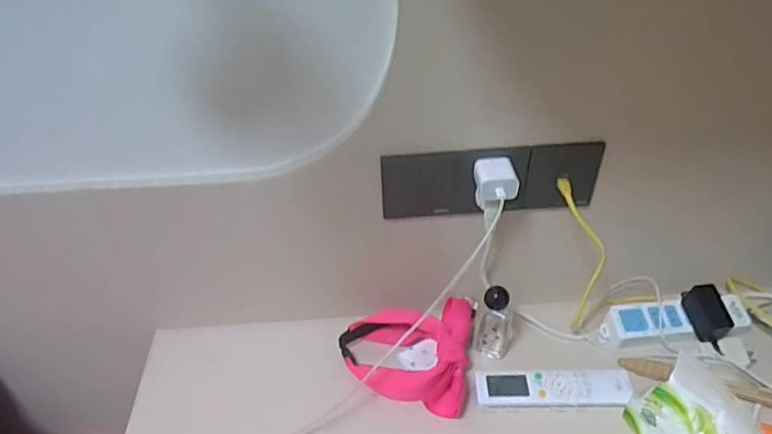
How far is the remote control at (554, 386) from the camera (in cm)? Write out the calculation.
Opposite edges: (475, 388), (632, 388)
Real size across the view ≈ 19.6 cm
Size in pixels = 632 - 475 = 157 px
Focal length ≈ 580 px
Depth = focal length · real size / size in pixels = 580 · 19.6 / 157 = 72.4 cm
